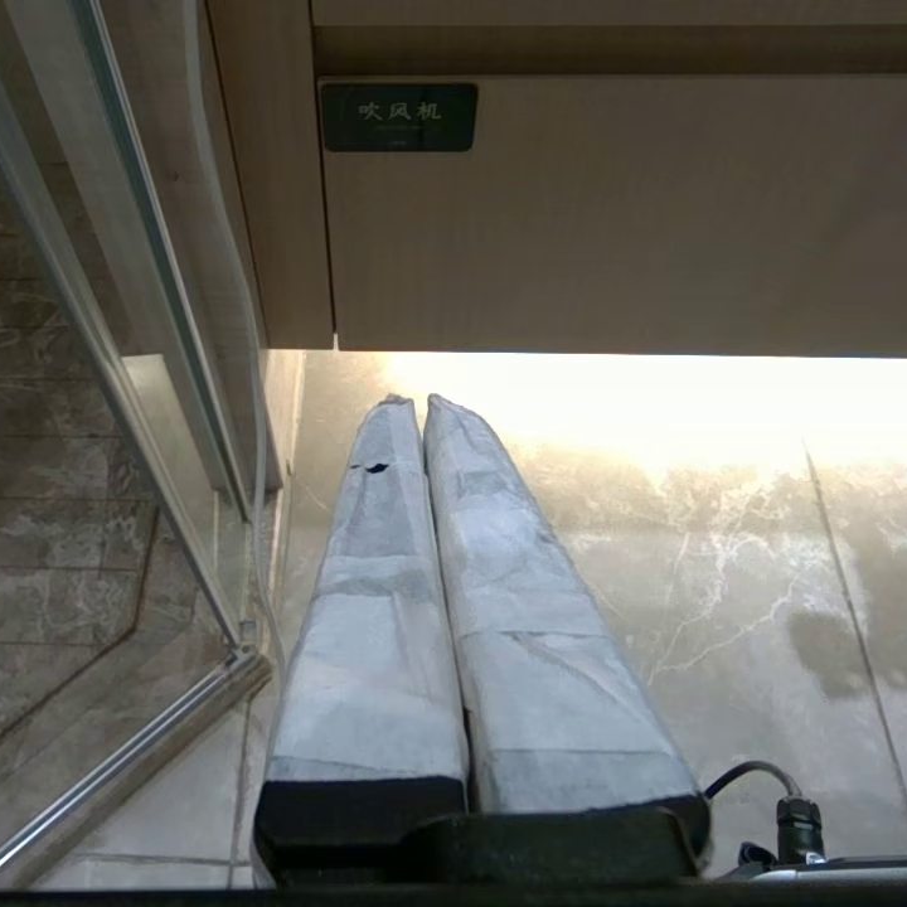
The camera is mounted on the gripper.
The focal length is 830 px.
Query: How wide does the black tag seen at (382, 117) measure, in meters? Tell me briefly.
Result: The span of the black tag seen at (382, 117) from edge to edge is 0.044 meters.
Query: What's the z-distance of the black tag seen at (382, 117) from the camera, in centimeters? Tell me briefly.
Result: In camera coordinates, the black tag seen at (382, 117) has a depth of 55.0 centimeters.
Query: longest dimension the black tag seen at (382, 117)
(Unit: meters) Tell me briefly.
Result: Tip to tip, the black tag seen at (382, 117) measures about 0.101 meters.
